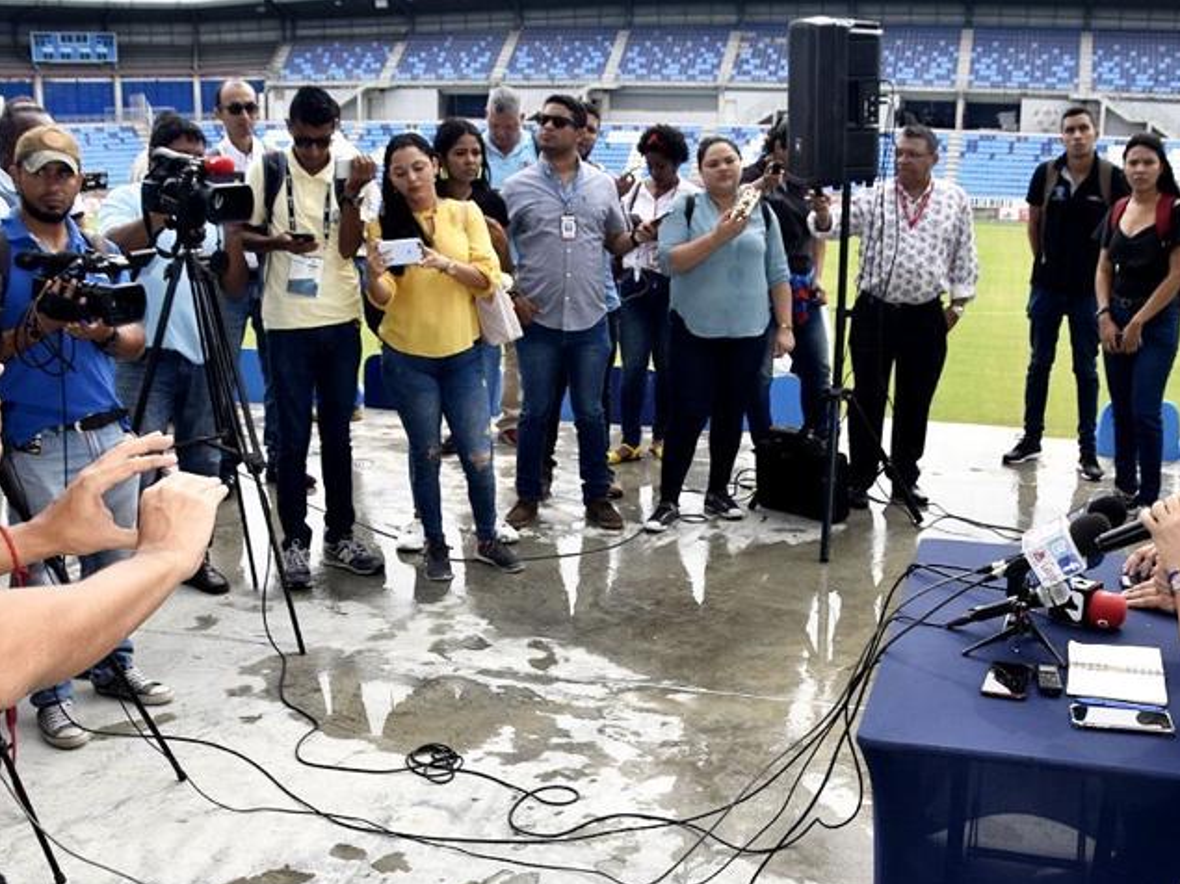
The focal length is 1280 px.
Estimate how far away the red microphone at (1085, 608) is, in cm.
305.9
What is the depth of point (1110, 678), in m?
2.730
